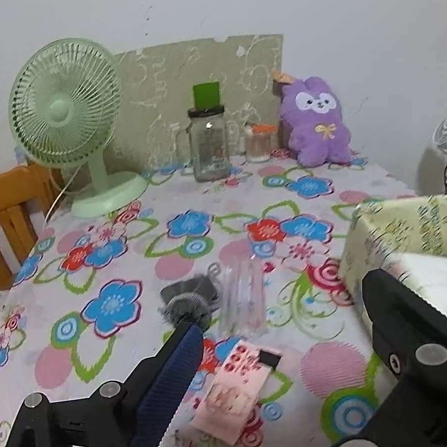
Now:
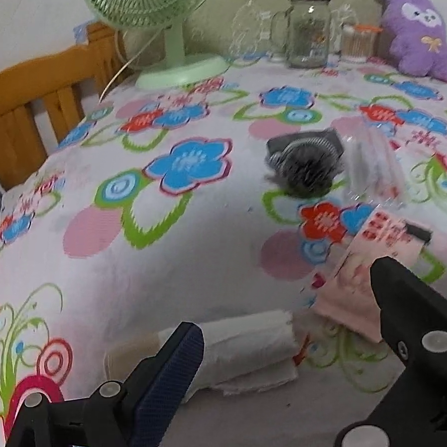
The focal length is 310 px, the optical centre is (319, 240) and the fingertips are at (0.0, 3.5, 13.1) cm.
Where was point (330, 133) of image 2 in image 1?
[204, 279]
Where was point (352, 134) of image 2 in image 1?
[232, 265]
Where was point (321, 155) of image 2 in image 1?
[192, 308]
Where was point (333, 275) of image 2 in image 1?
[203, 401]
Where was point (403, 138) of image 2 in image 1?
[280, 256]
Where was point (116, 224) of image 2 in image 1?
[68, 362]
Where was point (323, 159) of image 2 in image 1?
[194, 310]
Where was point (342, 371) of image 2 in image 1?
out of view
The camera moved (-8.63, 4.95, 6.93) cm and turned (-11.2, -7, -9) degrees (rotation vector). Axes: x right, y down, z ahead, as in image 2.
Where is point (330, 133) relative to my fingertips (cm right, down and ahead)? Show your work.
Match in image 1: (204, 279)
Lens distortion: too large to triangulate
Depth by eye ≈ 22.8 cm
Right of the camera ≈ 0.9 cm
Down from the camera ≈ -8.3 cm
From the fingertips = (right, down, depth) - fingertips = (0.9, -8.3, 22.8) - (0.0, 3.5, 13.1) = (0.9, -11.8, 9.7) cm
Would closing now pinch that exact spot? no
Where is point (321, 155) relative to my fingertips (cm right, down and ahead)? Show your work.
Match in image 1: (192, 308)
Lens distortion: too large to triangulate
Depth by eye ≈ 20.4 cm
Right of the camera ≈ 0.2 cm
Down from the camera ≈ -5.8 cm
From the fingertips = (right, down, depth) - fingertips = (0.2, -5.8, 20.4) - (0.0, 3.5, 13.1) = (0.2, -9.3, 7.3) cm
Would closing now pinch that exact spot? no
